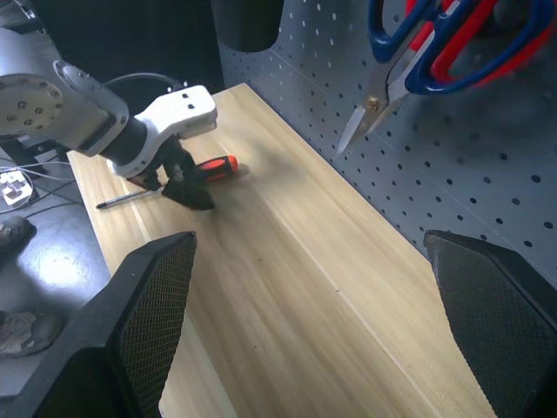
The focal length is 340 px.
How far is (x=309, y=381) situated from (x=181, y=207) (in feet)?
0.82

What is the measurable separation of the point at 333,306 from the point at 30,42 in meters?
0.33

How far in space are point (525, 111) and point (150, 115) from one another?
0.31m

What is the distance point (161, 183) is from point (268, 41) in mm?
210

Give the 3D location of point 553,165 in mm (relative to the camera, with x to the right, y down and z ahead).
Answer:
(183, -28, 221)

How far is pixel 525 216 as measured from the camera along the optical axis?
25.2cm

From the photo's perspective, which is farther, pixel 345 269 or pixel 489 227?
pixel 345 269

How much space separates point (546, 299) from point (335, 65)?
1.158 feet

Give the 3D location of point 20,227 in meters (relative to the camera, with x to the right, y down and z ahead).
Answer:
(-0.895, 0.067, 1.195)

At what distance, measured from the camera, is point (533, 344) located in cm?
6.2

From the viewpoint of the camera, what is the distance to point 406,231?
1.259 ft

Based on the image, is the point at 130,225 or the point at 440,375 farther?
the point at 130,225

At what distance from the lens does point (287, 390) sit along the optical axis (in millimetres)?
304

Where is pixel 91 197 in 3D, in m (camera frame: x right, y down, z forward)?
(-0.236, -0.015, 0.441)

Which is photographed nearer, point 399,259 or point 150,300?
point 150,300

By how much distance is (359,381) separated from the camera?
0.30m

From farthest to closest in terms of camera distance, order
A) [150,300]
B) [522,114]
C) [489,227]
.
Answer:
[489,227] > [522,114] > [150,300]

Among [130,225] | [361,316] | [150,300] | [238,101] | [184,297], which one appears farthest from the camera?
[238,101]

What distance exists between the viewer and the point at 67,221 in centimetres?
124.7

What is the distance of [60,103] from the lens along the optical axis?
0.825 feet

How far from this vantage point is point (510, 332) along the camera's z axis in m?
0.07

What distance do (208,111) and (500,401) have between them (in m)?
0.33

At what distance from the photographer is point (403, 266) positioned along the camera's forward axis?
14.49 inches
